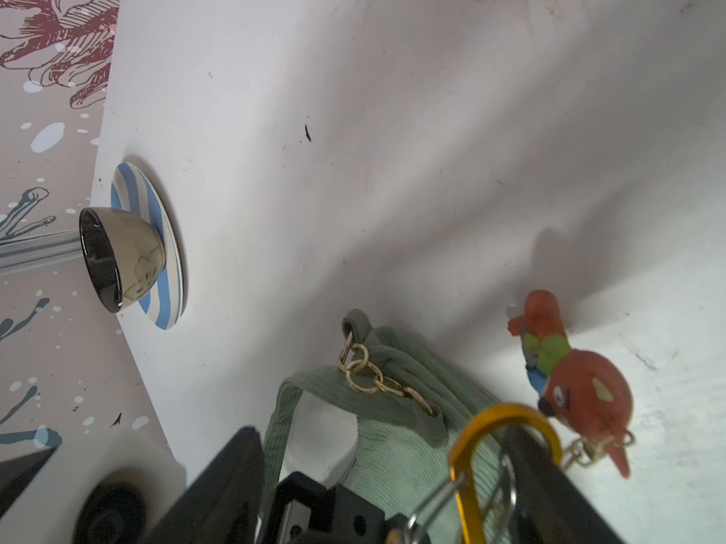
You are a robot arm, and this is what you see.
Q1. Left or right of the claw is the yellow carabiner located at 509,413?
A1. Hmm, right.

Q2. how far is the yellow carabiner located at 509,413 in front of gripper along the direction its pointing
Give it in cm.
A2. Approximately 1.6 centimetres.

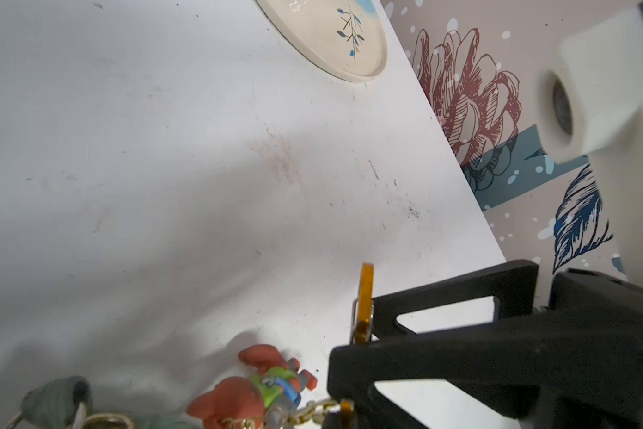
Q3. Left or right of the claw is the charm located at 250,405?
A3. Hmm, left.

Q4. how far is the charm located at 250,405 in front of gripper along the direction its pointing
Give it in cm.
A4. Approximately 3.0 centimetres.

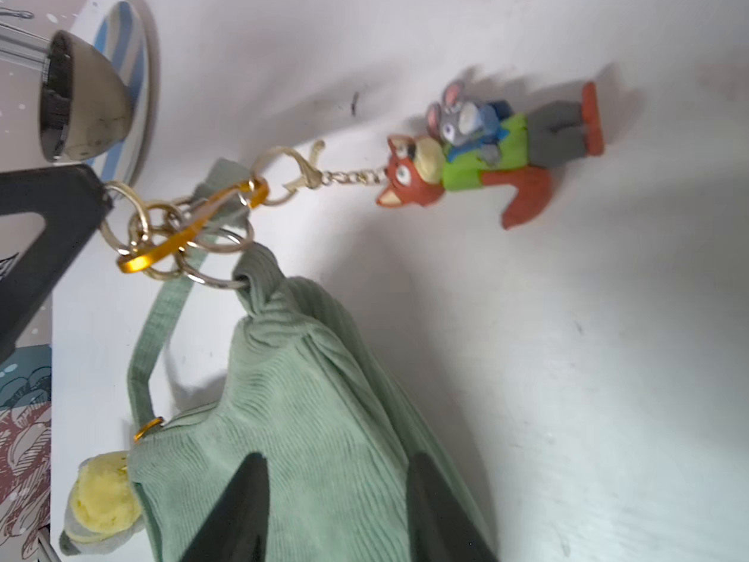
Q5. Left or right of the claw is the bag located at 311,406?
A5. Hmm, left.

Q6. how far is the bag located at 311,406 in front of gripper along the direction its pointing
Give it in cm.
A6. Approximately 6.0 centimetres.

